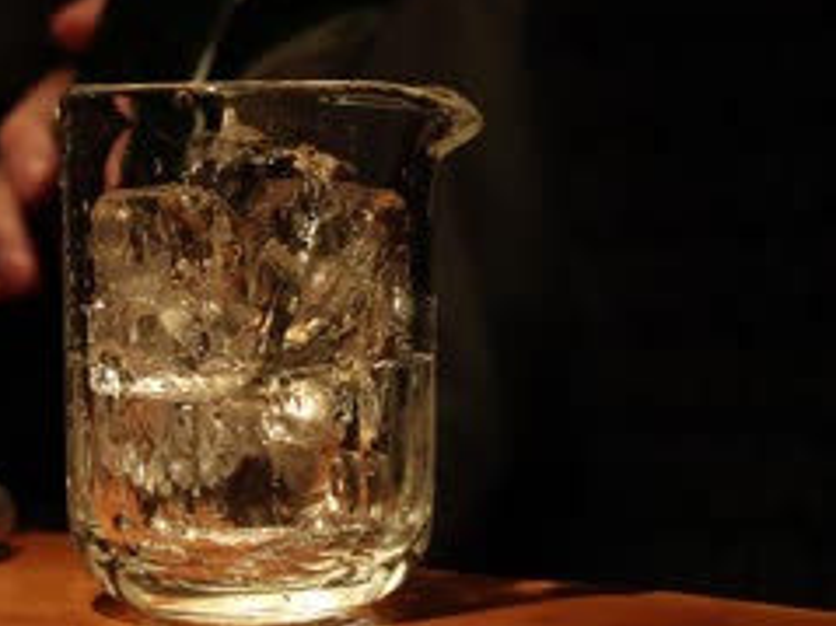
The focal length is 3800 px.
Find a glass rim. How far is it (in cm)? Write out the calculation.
Position in the image: (327, 92)
Edges: (71, 85), (480, 113)
Span in the image = √((480 − 71)² + (113 − 85)²) = 410 px
Actual span ≈ 9.9 cm
Depth = focal length × actual span ÷ span in the image = 3800 × 9.9 ÷ 410 = 91.8 cm
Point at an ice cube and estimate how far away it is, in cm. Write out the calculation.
Position in the image: (162, 288)
Edges: (155, 393), (169, 187)
Span in the image = √((169 − 155)² + (393 − 187)²) = 206 px
Actual span ≈ 4.9 cm
Depth = focal length × actual span ÷ span in the image = 3800 × 4.9 ÷ 206 = 90.4 cm
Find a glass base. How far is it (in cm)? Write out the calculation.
Position in the image: (253, 599)
Edges: (113, 596), (404, 578)
Span in the image = √((404 − 113)² + (596 − 578)²) = 292 px
Actual span ≈ 6.9 cm
Depth = focal length × actual span ÷ span in the image = 3800 × 6.9 ÷ 292 = 89.8 cm
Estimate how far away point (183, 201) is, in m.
0.889
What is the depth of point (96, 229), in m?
0.911
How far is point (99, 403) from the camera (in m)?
0.904
